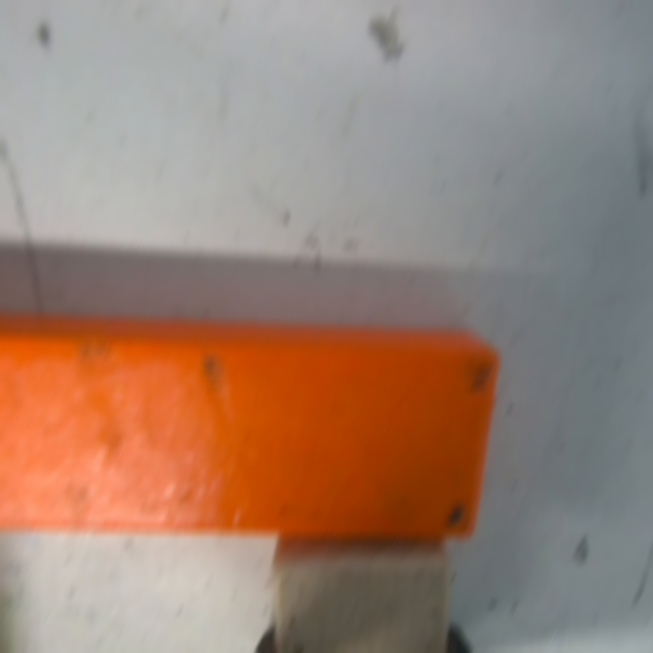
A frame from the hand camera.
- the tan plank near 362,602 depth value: 73 millimetres
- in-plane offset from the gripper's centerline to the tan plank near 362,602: right by 2 millimetres and up by 27 millimetres
